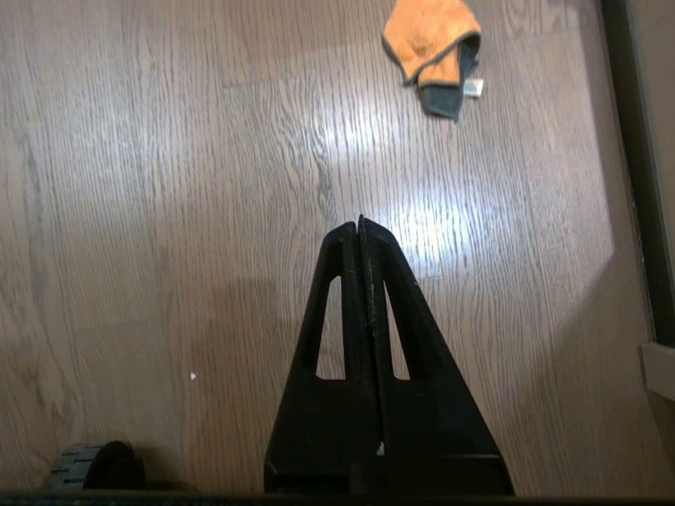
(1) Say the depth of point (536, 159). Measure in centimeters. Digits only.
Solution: 60.4
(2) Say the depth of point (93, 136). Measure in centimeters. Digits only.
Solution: 60.1
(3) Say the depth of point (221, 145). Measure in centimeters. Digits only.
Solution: 60.0
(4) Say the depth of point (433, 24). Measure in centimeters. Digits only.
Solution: 57.3
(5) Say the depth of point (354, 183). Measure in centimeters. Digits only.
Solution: 59.8
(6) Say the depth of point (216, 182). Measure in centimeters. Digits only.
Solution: 59.8
